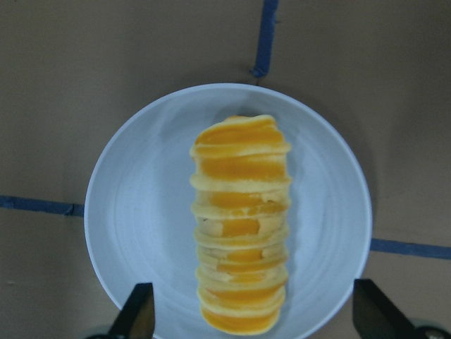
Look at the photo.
Along the approach direction, how far must the gripper still advance to reach the plate seen at (139,224) (centimetres)? Number only. 9.2
In the wrist cam view, is the plate seen at (139,224) up or down from where the gripper points, and by how much (centimetres)? up: 0.6
What lateral offset separates the plate seen at (139,224) from the gripper's fingertips (centimetres)? left: 7.9
